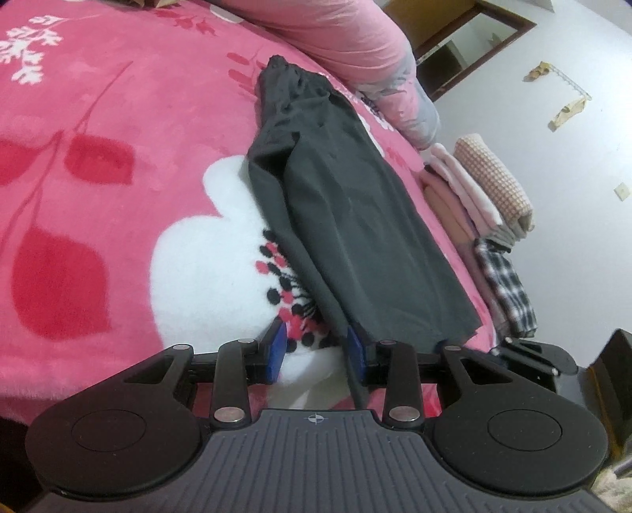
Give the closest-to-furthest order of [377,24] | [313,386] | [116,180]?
[116,180] < [313,386] < [377,24]

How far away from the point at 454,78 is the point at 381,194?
2184 millimetres

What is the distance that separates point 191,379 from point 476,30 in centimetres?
341.8

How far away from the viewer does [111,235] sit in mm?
112

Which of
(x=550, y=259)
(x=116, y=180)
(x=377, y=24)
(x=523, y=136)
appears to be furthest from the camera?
(x=523, y=136)

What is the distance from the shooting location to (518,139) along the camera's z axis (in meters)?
1.39

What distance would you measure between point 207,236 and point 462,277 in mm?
521

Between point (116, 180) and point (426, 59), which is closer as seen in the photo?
point (116, 180)

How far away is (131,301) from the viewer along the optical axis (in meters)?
0.11

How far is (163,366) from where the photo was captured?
0.08 meters

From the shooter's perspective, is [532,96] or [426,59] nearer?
[532,96]

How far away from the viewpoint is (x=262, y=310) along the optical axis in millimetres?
157

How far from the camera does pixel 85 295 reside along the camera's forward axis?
0.297 ft

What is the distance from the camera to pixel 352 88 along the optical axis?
866 millimetres

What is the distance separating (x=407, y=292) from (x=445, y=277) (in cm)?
12.1

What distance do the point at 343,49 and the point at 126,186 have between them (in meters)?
0.78

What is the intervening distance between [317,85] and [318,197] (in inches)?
13.92

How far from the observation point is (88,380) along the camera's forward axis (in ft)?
0.25

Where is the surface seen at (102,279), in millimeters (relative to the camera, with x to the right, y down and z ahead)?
(-90, 9, 99)

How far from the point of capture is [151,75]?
201 millimetres

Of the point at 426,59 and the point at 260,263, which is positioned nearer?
the point at 260,263

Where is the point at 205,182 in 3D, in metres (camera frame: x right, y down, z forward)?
(-0.074, -0.051, 0.181)

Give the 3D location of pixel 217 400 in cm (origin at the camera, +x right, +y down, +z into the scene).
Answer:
(-2.5, 3.6, 6.5)
